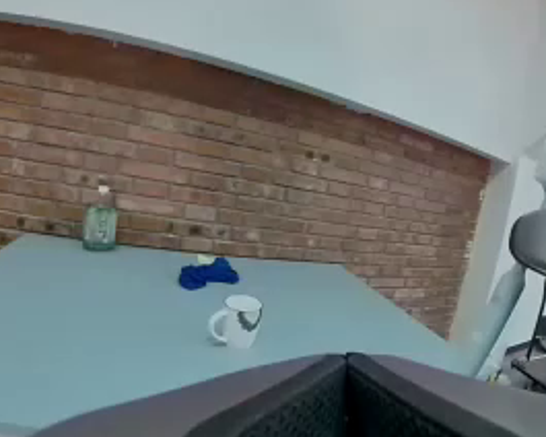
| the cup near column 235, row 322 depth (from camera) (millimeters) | 616 |
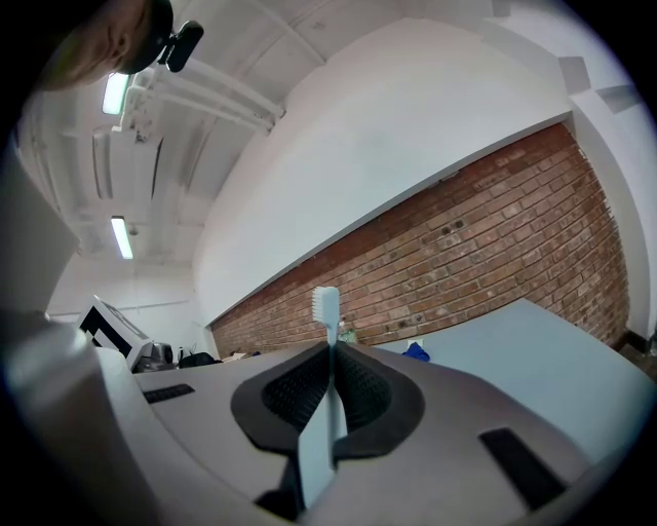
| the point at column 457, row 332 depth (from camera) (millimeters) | 558 |
